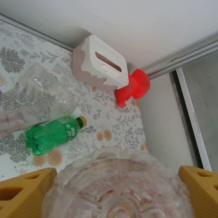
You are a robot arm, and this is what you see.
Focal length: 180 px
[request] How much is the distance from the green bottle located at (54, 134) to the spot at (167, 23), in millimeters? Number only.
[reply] 523
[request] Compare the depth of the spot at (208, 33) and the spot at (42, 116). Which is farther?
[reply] spot at (208, 33)
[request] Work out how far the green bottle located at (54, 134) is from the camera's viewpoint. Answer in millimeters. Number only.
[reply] 386
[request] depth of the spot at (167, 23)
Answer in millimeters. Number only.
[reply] 609
